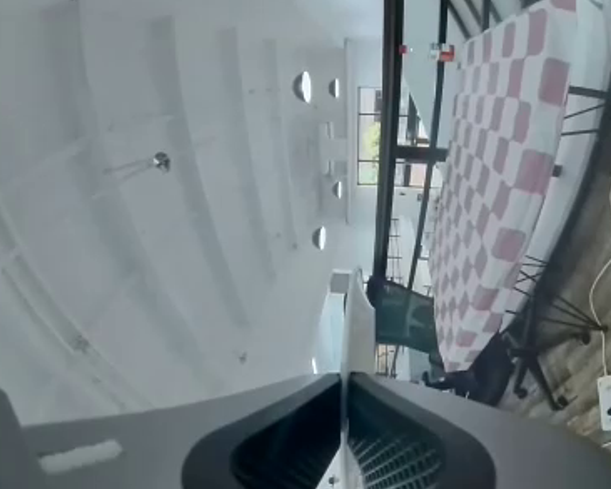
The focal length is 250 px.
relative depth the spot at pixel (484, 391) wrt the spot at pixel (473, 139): 21 cm.
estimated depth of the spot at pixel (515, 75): 39 cm.
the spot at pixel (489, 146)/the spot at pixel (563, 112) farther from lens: The spot at pixel (489, 146).
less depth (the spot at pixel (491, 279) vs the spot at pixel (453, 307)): The spot at pixel (491, 279).
